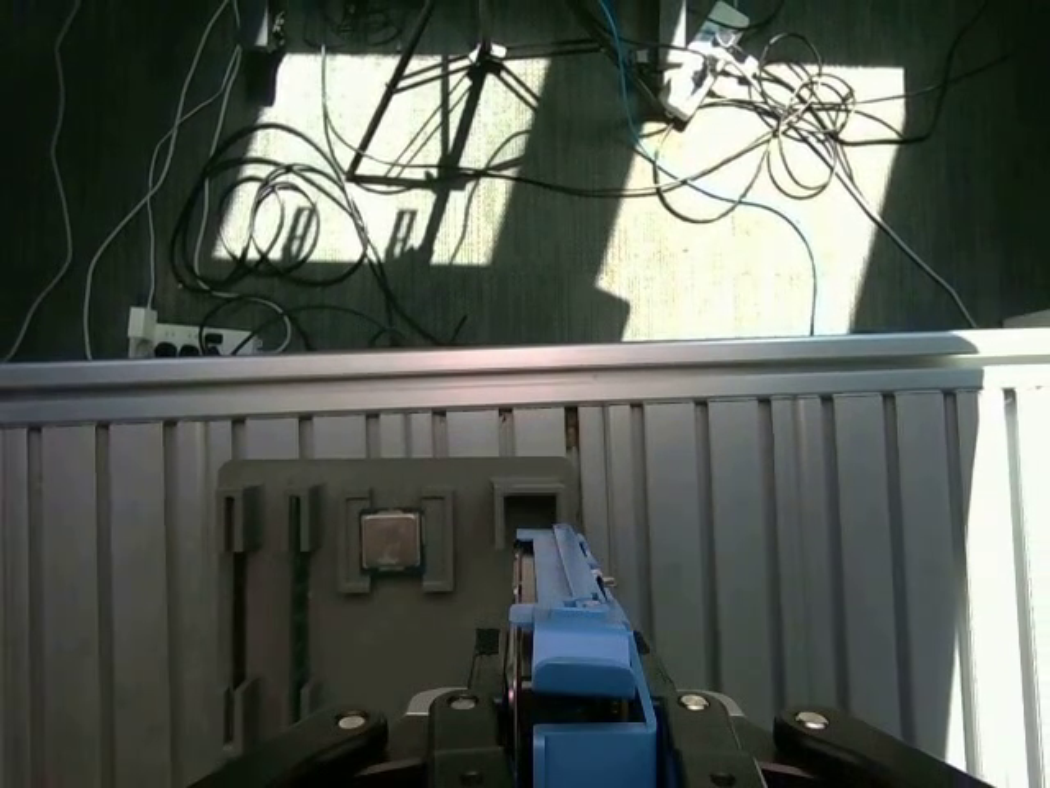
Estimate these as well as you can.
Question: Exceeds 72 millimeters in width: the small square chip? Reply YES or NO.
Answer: NO

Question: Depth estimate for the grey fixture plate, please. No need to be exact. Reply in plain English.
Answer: It's roughly 364 millimeters from the lens.

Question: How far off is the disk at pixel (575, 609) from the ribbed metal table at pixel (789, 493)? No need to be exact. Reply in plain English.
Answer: Around 310 millimeters.

